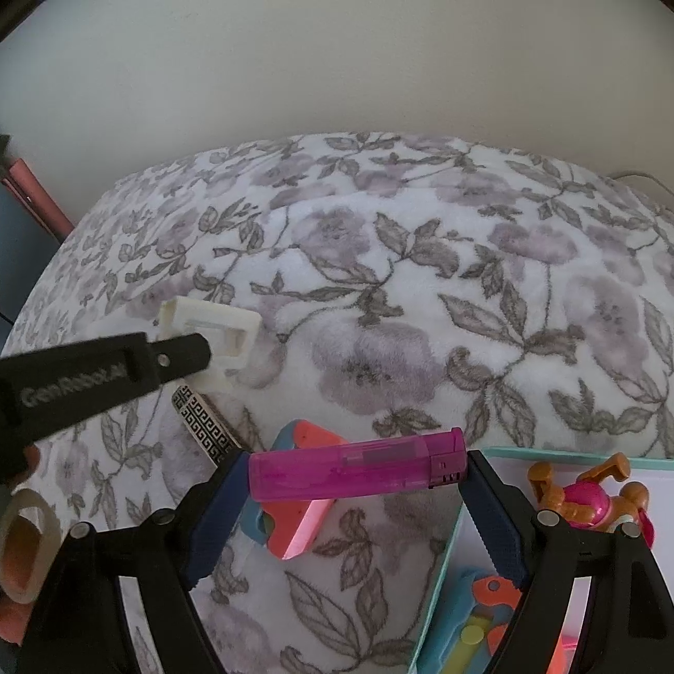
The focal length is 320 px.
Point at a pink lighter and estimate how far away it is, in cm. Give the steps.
Pixel: (417, 462)
Edge pixels: (354, 443), (361, 496)
Size in pixels = √((361 - 354)² + (496 - 443)²) = 53 px
True size ≈ 1.9 cm
Distance from the camera = focal length · true size / size in pixels = 320 · 1.9 / 53 = 11.5 cm
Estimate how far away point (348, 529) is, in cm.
15.0
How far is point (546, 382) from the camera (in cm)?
15.2
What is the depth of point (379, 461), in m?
0.11
